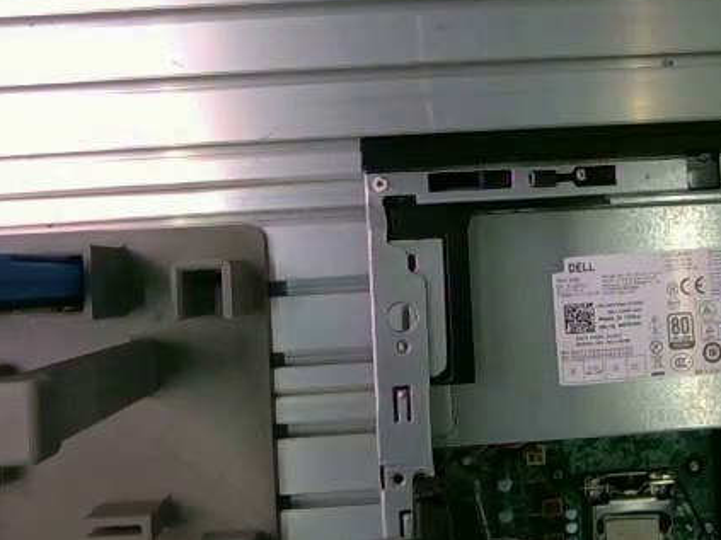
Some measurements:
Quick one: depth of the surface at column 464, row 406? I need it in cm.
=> The range from the camera to the surface at column 464, row 406 is 22.1 centimetres.
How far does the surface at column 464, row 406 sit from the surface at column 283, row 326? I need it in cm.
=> The actual distance between the surface at column 283, row 326 and the surface at column 464, row 406 is close to 18.0 centimetres.
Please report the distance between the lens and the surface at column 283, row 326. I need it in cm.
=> The surface at column 283, row 326 has a depth from the camera of 38.3 centimetres.
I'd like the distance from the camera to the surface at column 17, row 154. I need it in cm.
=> Along the camera's viewing axis, the surface at column 17, row 154 is 39.0 centimetres out.
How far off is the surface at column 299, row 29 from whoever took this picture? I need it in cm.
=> The camera sees the surface at column 299, row 29 at a depth of 38.2 centimetres.
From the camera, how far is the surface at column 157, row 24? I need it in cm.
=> From the look of it, the surface at column 157, row 24 is 38.6 centimetres from the camera.
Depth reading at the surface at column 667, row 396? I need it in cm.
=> Seen from the camera, the surface at column 667, row 396 lies at a depth of 21.9 centimetres.
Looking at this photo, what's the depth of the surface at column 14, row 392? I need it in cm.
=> The camera sees the surface at column 14, row 392 at a depth of 24.2 centimetres.
